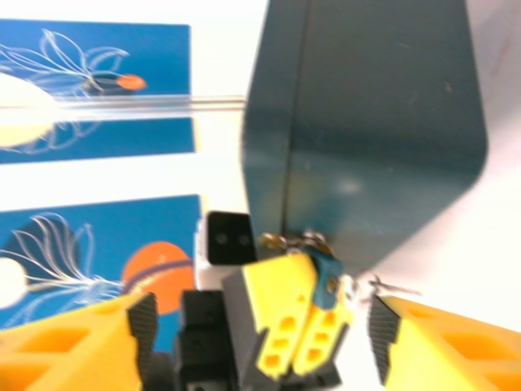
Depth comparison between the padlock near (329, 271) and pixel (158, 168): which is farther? Pixel (158, 168)
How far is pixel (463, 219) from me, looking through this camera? 0.185m
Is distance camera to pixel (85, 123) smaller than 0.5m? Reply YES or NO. NO
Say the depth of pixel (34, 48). 0.577m
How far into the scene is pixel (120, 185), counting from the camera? 0.760m
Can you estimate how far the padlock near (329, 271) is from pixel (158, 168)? 0.707m
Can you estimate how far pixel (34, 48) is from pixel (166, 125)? 0.309m
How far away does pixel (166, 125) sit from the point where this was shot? 0.815m
